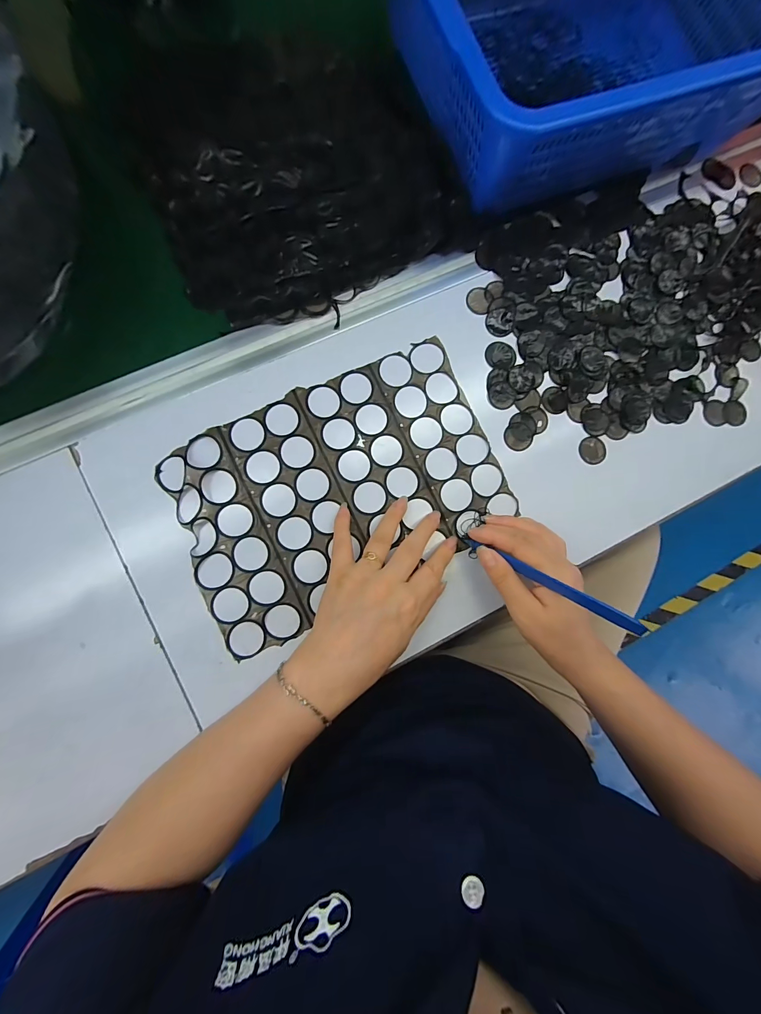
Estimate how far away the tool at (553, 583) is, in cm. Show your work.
Edges: (464, 538), (646, 633)
Physical span parallel to the image plane ≈ 15.5 cm
Span in the image = √((646 - 464)² + (633 - 538)²) = 205 px
Focal length ≈ 360 px
Distance = focal length × physical span / span in the image = 360 × 15.5 / 205 = 27.2 cm
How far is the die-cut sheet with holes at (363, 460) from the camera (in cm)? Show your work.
Edges: (192, 574), (484, 432)
Physical span parallel to the image plane ≈ 29.6 cm
Span in the image = √((484 - 192)² + (574 - 432)²) = 325 px
Distance = focal length × physical span / span in the image = 360 × 29.6 / 325 = 32.8 cm
